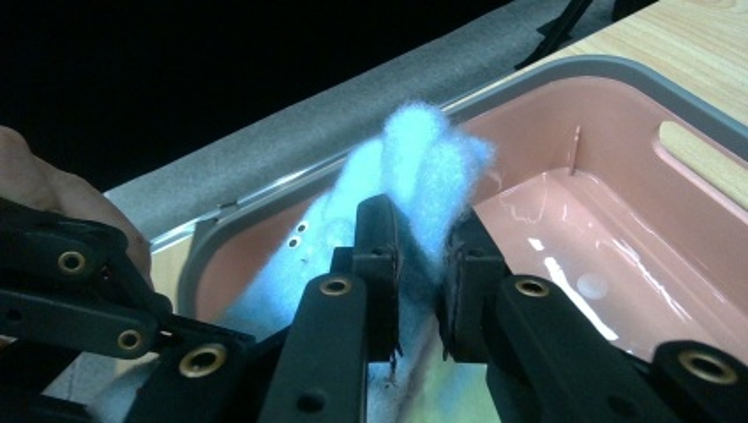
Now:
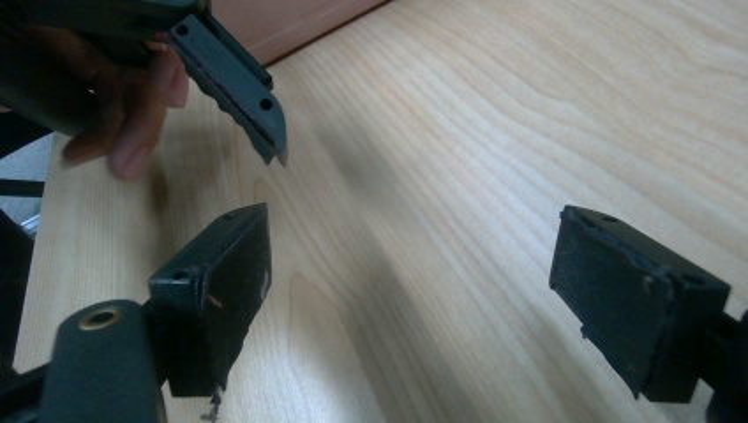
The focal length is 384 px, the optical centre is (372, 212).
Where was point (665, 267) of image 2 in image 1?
on the gripper
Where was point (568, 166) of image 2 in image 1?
out of view
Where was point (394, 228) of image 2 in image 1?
out of view
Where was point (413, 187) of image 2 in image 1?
out of view
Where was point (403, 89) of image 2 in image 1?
out of view
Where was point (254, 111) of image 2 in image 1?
moved
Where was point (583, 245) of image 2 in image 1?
on the gripper
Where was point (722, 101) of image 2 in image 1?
out of view
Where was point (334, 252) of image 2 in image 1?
out of view
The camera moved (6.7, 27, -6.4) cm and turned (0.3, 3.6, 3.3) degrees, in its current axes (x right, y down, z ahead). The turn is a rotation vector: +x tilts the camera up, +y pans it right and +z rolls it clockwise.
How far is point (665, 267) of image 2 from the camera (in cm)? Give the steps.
In image 1: it moves with the camera, so can't triangulate
Estimated depth ≈ 6.4 cm
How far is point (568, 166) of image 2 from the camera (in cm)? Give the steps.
In image 1: out of view, so can't triangulate
Estimated depth ≈ 13.9 cm
